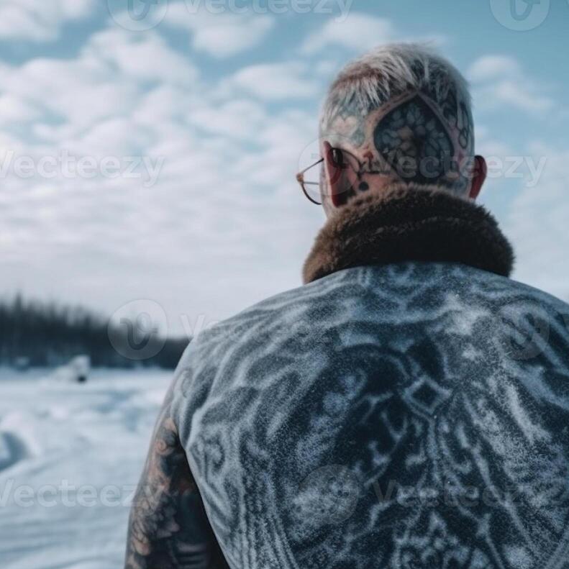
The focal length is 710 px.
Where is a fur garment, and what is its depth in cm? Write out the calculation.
Position in the image: (409, 234)
Edges: (316, 238), (500, 231)
Apparent size = √((500 - 316)² + (238 - 231)²) = 184 px
Real size ≈ 20.0 cm
Distance from the camera = focal length × real size / apparent size = 710 × 20.0 / 184 = 77.2 cm
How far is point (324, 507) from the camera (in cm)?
69.1
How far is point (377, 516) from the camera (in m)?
0.685
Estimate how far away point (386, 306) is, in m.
0.738
